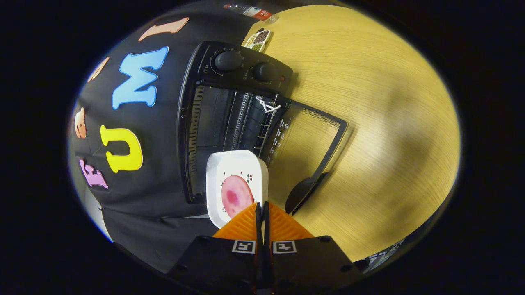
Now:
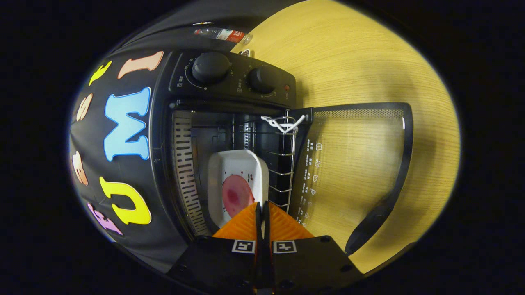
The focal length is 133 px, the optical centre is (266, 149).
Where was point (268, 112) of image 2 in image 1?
[263, 93]
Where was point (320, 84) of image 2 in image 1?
[310, 81]
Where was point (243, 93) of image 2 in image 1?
[246, 80]
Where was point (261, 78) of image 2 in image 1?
[262, 73]
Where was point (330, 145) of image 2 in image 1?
[299, 127]
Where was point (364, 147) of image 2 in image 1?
[318, 136]
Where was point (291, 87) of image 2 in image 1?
[287, 77]
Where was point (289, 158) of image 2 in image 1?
[266, 128]
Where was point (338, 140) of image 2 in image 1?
[304, 125]
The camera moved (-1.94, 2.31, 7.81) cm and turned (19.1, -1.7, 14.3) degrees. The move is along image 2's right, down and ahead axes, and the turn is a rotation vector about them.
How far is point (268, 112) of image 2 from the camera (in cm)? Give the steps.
In image 1: (263, 93)
Lens distortion: too large to triangulate
Depth ≈ 15.3 cm
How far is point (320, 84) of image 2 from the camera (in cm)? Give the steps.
In image 1: (310, 81)
Lens distortion: too large to triangulate
Depth ≈ 15.2 cm
